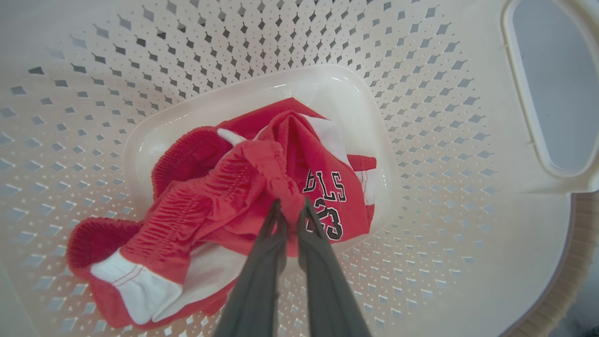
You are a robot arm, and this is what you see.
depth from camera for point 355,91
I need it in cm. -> Approx. 21.0 cm
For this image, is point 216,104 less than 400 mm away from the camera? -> Yes
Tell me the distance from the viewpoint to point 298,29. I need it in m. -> Approx. 0.160 m
